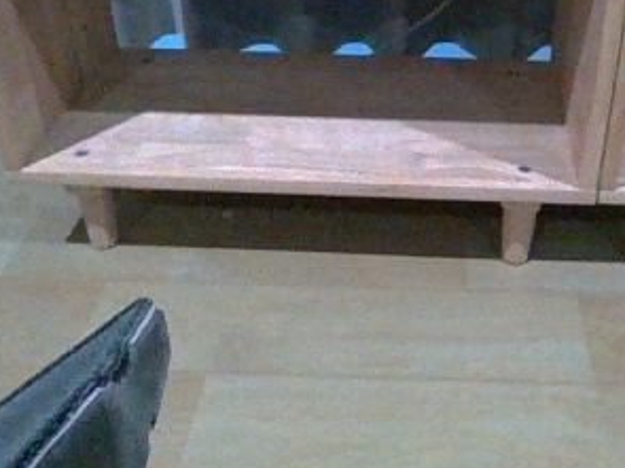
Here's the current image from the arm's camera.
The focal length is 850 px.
From the viewpoint of this photo, the point at (x=354, y=22) is 1.157m away.
The camera's distance to the point at (x=246, y=424) comes out to 0.776m.
Measured from the camera, the point at (x=94, y=443) is 0.088m away.
Looking through the camera, the point at (x=460, y=380) is about 0.799m away.
